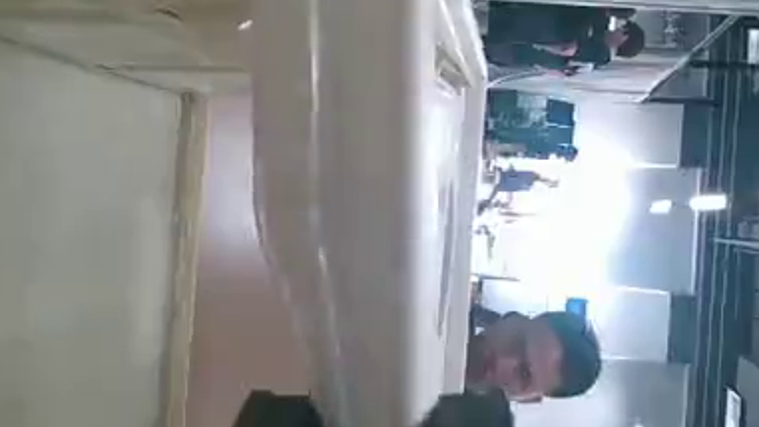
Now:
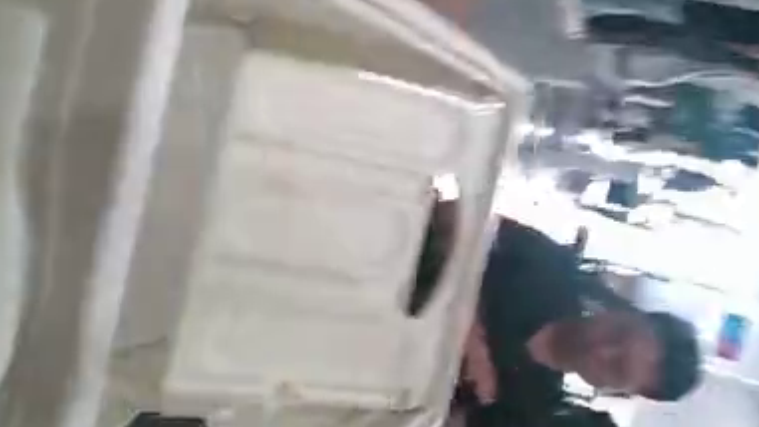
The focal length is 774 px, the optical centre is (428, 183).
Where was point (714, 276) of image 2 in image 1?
[551, 266]
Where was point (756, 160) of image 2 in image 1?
[570, 151]
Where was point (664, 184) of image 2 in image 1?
[495, 187]
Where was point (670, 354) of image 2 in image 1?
[568, 350]
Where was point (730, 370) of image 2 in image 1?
hidden
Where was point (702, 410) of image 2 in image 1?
hidden
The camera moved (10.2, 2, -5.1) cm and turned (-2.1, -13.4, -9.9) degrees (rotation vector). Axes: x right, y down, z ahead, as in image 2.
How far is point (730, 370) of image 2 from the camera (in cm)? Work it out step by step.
Same point in image 1: hidden, so can't triangulate
Estimated depth: about 633.0 cm
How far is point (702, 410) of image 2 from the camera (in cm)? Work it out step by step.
Same point in image 1: hidden, so can't triangulate
Estimated depth: about 641.3 cm
